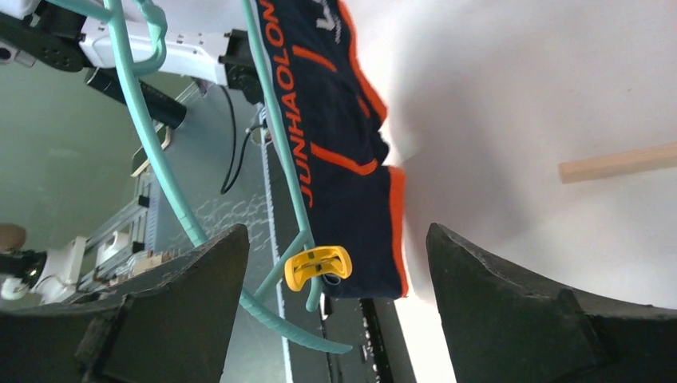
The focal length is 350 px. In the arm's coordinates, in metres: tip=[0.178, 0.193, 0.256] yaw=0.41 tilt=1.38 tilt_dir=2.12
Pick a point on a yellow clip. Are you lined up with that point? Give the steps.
Yellow clip: at (325, 259)
Spot straight below the gripper: (495, 296)
Offset right in the image ≈ -0.029 m
Offset up in the image ≈ -0.003 m
Image right, in the arm's axes = (cos(yaw), sin(yaw)) = (cos(0.41), sin(0.41)) = (0.917, 0.399)
Image up, in the arm's axes = (-sin(yaw), cos(yaw)) = (-0.399, 0.917)
Move = offset right * image right + offset up * image up = -0.029 * (0.917, 0.399) + (-0.003) * (-0.399, 0.917) = (-0.025, -0.014) m
Goal = tip + move = (0.178, 0.193) + (-0.025, -0.014) = (0.153, 0.179) m
Length of the move = sqrt((-0.025)^2 + (-0.014)^2) = 0.029 m
Lined up (within 0.02 m)? 0.029 >= 0.02, so no
